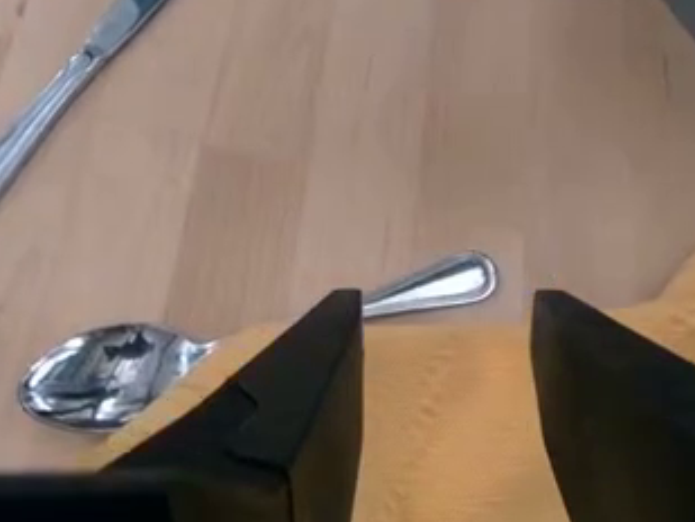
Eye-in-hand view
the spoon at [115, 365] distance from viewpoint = 26.3 cm
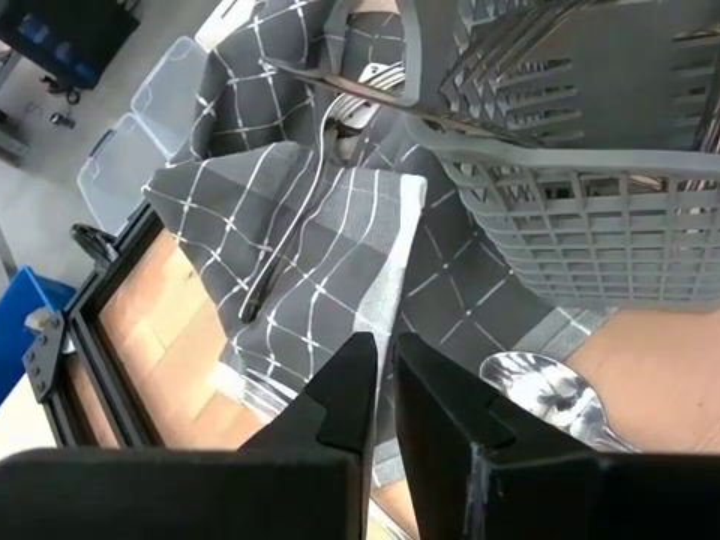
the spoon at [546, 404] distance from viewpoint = 23.2 cm
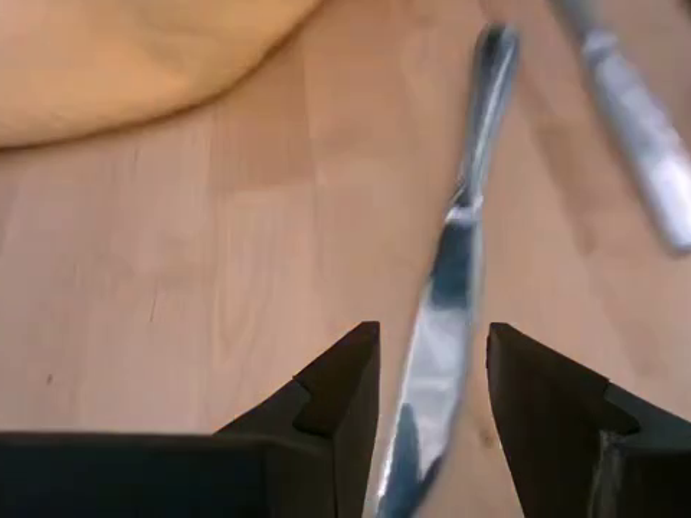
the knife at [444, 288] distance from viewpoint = 16.6 cm
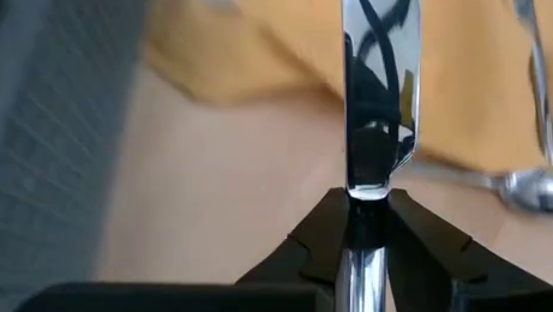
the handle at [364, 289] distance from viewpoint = 9.9 cm
